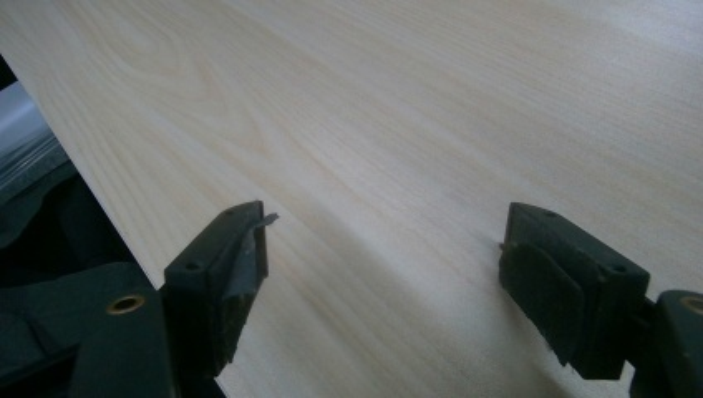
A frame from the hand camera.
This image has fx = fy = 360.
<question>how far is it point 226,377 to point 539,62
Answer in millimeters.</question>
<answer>162</answer>
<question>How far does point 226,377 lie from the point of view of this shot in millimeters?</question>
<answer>113</answer>
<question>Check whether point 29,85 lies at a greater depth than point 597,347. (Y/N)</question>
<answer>Y.</answer>
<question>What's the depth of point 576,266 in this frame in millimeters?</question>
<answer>66</answer>
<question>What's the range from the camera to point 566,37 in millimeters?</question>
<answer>145</answer>
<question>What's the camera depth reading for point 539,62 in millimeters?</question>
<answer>143</answer>
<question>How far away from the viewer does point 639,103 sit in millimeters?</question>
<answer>127</answer>
